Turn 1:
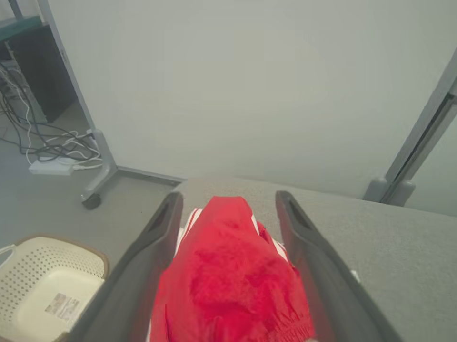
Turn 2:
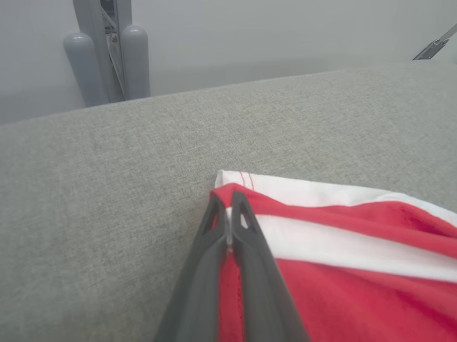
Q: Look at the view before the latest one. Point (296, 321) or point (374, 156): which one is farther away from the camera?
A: Point (374, 156)
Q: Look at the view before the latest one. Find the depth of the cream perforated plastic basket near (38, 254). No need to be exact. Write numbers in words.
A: Six hundred thirty-three millimetres
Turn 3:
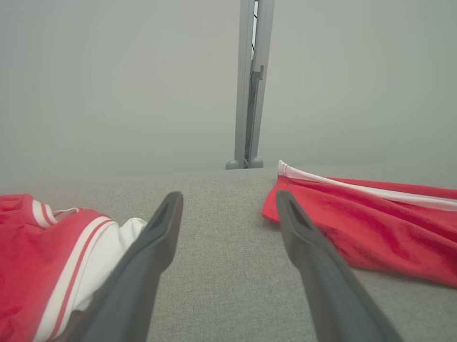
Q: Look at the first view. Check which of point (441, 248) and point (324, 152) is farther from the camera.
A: Point (324, 152)
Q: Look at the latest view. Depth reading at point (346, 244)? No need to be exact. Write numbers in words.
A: Two hundred twenty-four millimetres
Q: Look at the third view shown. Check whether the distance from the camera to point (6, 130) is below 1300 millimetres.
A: Yes
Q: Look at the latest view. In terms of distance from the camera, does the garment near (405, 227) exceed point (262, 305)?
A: Yes
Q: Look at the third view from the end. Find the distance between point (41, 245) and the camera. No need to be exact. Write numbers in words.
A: Six hundred twenty-five millimetres
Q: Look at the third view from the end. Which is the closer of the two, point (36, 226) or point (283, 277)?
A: Point (283, 277)
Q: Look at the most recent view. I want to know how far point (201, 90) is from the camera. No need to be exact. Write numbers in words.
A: Six hundred four millimetres
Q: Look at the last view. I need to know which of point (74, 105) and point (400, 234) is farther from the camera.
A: Point (74, 105)
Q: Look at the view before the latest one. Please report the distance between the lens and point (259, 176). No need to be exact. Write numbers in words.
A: One hundred thirty-six millimetres
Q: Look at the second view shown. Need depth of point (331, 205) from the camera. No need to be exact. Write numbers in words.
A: One hundred thirty-five millimetres
